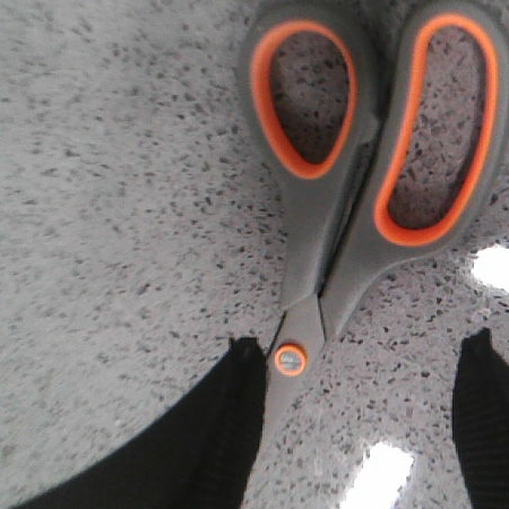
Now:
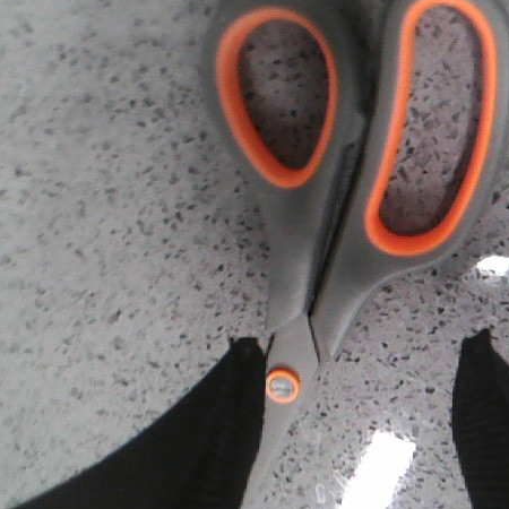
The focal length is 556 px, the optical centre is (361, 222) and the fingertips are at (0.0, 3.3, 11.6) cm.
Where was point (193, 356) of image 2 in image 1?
[211, 329]
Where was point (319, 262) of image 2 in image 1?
[331, 249]
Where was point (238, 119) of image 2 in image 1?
[266, 116]
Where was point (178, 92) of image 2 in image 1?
[215, 90]
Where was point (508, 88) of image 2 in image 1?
[508, 101]
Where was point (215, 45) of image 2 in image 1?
[251, 50]
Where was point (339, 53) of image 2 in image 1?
[359, 62]
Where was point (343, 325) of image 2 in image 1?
[349, 308]
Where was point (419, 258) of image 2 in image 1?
[421, 249]
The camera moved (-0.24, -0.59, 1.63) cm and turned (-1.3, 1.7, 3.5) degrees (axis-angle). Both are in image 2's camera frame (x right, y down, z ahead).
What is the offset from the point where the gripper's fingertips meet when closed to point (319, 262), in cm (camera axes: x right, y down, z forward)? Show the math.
Same point in image 1: (331, 249)
Lens distortion: small
Corrected for the turn = (331, 249) rotated by (1.3, -1.7, -3.5) degrees = (316, 239)
Shift in y = 239 - 262 = -23 px
Pixels from centre = 239 - 222 = 17 px
Depth = (focal length * move down - pixels from centre * move ahead) / shift = (556 * (-0.59) - 17 * 1.63) / (-23) = (-328.04 - 27.71) / (-23) = -355.75 / (-23) = 15.5 cm
Right of the camera = (x - centre x) * depth / focal length = (319 - 361) * 15.5 / 556 = -1.2 cm
Down from the camera = (y - centre y) * depth / focal length = (262 - 222) * 15.5 / 556 = 1.1 cm
From the fingertips = (right, down, depth) - fingertips = (-1.2, 1.1, 15.5) - (0.0, 3.3, 11.6) = (-1.2, -2.2, 3.9) cm
Is that point where the fingertips would close? no
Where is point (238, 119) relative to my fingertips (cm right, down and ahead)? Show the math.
Same point in image 1: (266, 116)
Lens distortion: small
Corrected for the turn = (266, 116) rotated by (1.3, -1.7, -3.5) degrees = (242, 109)
Shift in y = 109 - 119 = -10 px
Pixels from centre = 109 - 222 = -113 px
Depth = (focal length * move down - pixels from centre * move ahead) / shift = (556 * (-0.59) - (-113) * 1.63) / (-10) = (-328.04 - (-184.19)) / (-10) = -143.85 / (-10) = 14.4 cm
Right of the camera = (x - centre x) * depth / focal length = (238 - 361) * 14.4 / 556 = -3.2 cm
Down from the camera = (y - centre y) * depth / focal length = (119 - 222) * 14.4 / 556 = -2.7 cm
From the fingertips = (right, down, depth) - fingertips = (-3.2, -2.7, 14.4) - (0.0, 3.3, 11.6) = (-3.2, -6.0, 2.8) cm
Is that point where the fingertips would close? no
